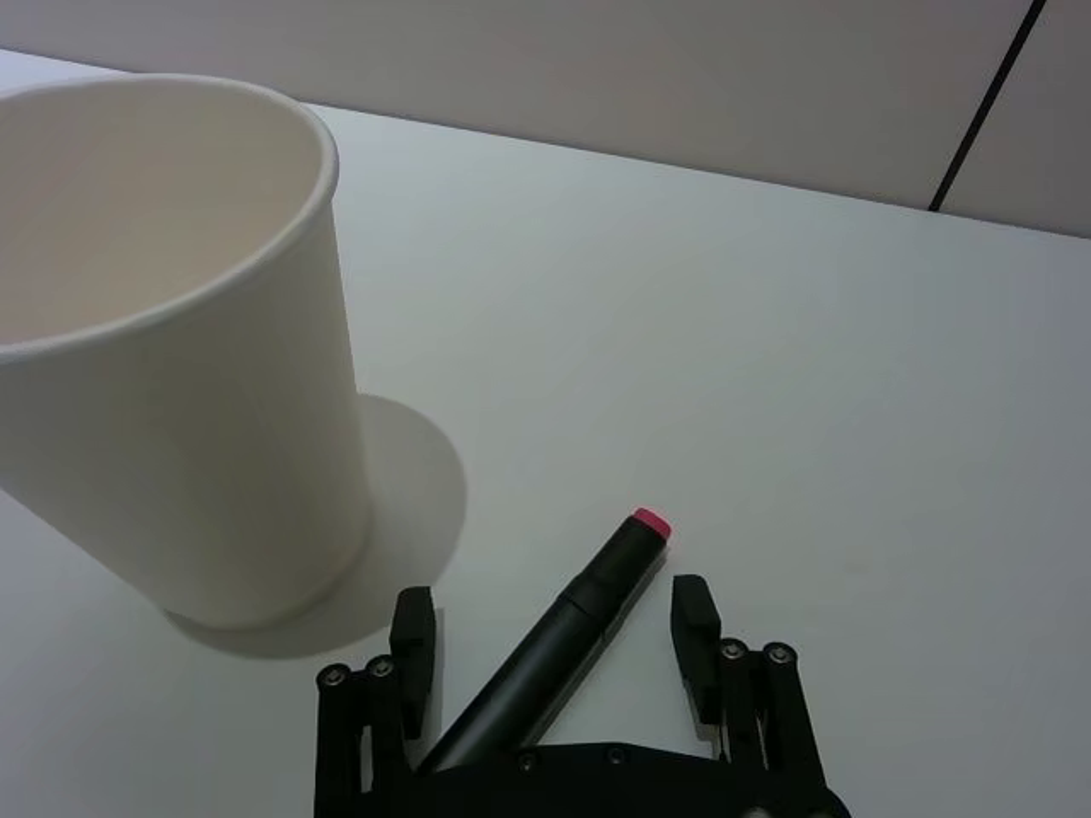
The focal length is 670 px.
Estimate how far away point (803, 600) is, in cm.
21.9
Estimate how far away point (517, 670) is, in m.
0.189
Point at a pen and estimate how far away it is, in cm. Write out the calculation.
Pixel: (520, 699)
Opposite edges: (527, 634), (579, 677)
Size in pixels = √((579 − 527)² + (677 − 634)²) = 67 px
True size ≈ 2.0 cm
Depth = focal length × true size / size in pixels = 670 × 2.0 / 67 = 20.0 cm
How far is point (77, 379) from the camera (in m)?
0.109
